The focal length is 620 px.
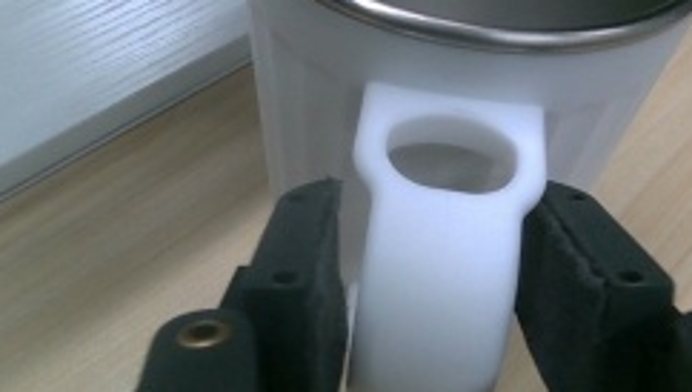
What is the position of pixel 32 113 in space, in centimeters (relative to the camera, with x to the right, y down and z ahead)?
(-9.3, -2.5, 18.7)

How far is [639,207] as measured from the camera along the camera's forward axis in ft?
0.647

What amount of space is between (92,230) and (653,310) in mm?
156

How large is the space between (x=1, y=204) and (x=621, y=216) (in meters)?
0.190

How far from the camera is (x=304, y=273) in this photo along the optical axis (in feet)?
0.246

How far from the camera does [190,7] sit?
8.68 inches

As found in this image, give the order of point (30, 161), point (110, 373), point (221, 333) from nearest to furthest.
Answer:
point (221, 333) → point (110, 373) → point (30, 161)

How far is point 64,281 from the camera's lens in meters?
0.172

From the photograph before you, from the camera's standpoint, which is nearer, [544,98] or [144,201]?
[544,98]

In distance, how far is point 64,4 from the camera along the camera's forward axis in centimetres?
21.8

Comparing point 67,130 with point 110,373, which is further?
point 67,130

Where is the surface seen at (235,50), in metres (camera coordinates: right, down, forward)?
(-0.038, -0.050, 0.215)

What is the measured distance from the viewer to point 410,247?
0.254ft

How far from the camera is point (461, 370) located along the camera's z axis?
0.076 m

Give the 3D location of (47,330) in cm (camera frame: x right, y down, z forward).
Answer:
(-7.7, 3.5, 16.4)

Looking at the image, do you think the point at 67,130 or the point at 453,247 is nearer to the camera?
the point at 453,247

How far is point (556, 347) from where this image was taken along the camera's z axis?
0.275 feet

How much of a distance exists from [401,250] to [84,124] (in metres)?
0.142

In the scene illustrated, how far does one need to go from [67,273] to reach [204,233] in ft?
0.125

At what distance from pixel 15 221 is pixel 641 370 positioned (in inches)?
6.75

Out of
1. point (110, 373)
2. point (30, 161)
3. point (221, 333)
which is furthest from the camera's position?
point (30, 161)

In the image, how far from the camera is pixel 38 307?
16.7 cm
